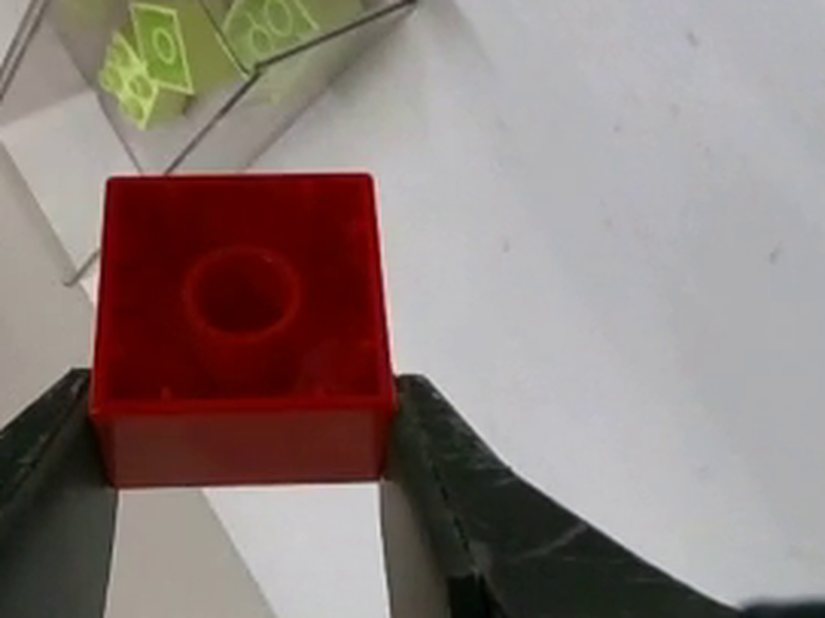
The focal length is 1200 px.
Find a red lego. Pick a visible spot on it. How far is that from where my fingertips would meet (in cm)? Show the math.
Where the fingertips would meet: pixel (245, 399), depth: about 14.9 cm
Red lego: pixel (238, 336), depth: about 12.6 cm
Ahead = object depth - fingertip depth = 12.6 - 14.9 = -2.3 cm
Right of the fingertips: about 0.0 cm
Down from the fingertips: about -0.9 cm
Distance = sqrt(ahead^2 + right^2 + down^2) = sqrt((-2.3)^2 + 0.0^2 + (-0.9)^2) = 2.5 cm
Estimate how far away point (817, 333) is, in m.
0.295
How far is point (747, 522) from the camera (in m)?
0.341
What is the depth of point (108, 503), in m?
0.143
